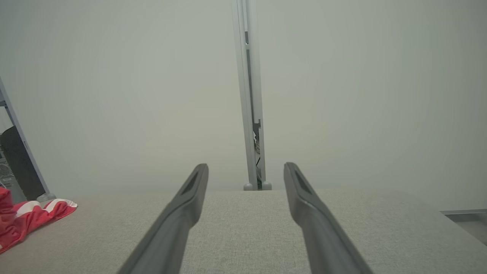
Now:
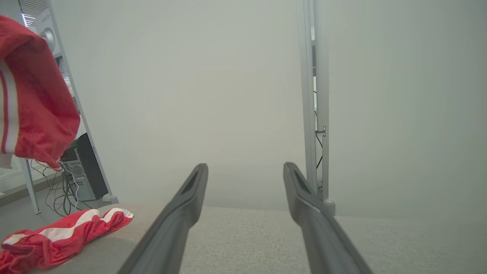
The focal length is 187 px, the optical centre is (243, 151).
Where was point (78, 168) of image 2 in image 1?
[4, 167]
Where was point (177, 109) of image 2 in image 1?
[121, 101]
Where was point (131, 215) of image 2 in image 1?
[75, 205]
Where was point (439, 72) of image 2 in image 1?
[341, 77]
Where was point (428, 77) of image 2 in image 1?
[334, 81]
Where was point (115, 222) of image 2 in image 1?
[58, 211]
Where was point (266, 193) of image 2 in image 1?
[213, 180]
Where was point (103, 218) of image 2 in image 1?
[45, 208]
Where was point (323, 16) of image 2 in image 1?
[254, 25]
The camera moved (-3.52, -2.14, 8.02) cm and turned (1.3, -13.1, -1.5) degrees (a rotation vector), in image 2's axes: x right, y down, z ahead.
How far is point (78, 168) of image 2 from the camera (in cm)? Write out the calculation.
Same point in image 1: (4, 167)
Lens distortion: too large to triangulate
Depth by eye ≈ 134.1 cm
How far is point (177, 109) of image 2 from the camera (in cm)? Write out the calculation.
Same point in image 1: (121, 101)
Lens distortion: small
Without the rotation = (121, 101) rotated by (-1.3, 13.1, 1.5) degrees = (176, 108)
Parallax in x = 176 - 177 = -1 px, too small to triangulate
Depth by eye ≈ 70.7 cm
